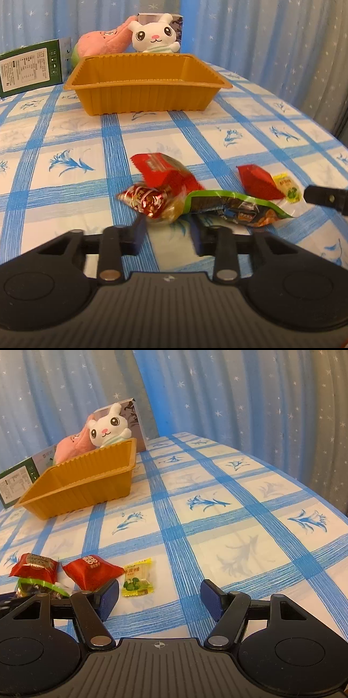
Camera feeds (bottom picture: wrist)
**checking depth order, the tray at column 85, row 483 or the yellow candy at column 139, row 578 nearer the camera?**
It looks like the yellow candy is nearer.

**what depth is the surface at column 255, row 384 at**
The surface at column 255, row 384 sits about 0.641 m away.

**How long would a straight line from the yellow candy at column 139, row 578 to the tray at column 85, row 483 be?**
Roughly 0.213 m.

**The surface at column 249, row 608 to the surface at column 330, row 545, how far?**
I get 0.178 m.

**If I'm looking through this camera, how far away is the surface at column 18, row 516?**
0.433 m or so.

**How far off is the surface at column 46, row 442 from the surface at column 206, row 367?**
Around 0.822 m.

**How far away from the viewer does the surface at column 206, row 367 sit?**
Roughly 0.621 m.

